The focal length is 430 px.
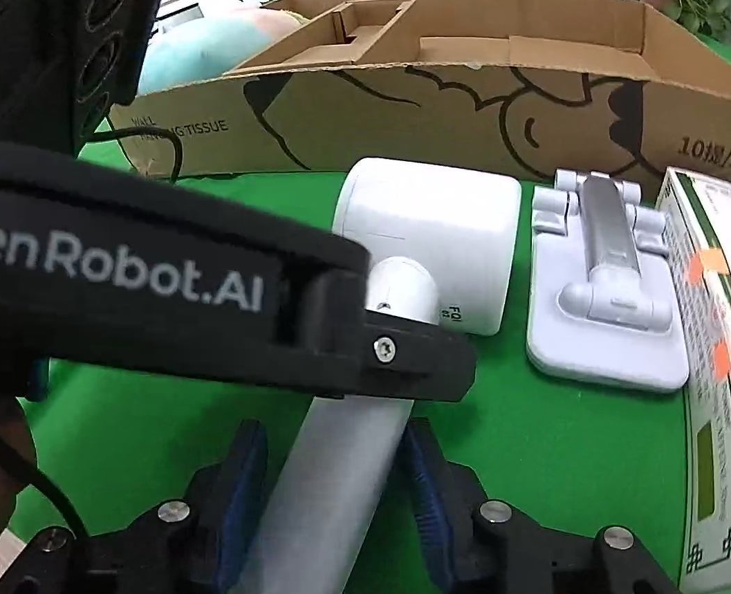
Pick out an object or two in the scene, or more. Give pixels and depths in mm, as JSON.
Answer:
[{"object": "box", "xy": [470, 116], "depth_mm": 161}]

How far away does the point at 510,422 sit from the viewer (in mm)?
121

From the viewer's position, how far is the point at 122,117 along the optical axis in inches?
7.93

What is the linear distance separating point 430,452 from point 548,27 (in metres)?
0.489

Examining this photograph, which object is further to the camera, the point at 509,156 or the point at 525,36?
the point at 525,36

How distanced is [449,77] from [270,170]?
0.108 meters

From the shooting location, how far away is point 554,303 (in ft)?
0.438

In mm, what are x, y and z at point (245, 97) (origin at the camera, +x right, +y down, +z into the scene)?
(-55, -95, 178)

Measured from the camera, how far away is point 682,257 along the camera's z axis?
0.126 metres

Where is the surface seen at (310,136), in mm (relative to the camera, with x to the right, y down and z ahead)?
(-25, -76, 190)

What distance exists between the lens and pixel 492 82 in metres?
0.146

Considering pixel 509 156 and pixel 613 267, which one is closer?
pixel 613 267

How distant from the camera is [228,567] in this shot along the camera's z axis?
0.068 m

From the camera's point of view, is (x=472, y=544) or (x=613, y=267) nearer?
(x=472, y=544)

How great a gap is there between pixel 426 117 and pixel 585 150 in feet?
0.230

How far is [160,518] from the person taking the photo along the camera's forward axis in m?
0.070

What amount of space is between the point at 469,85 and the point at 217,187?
14.5 centimetres

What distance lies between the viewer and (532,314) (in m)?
0.134
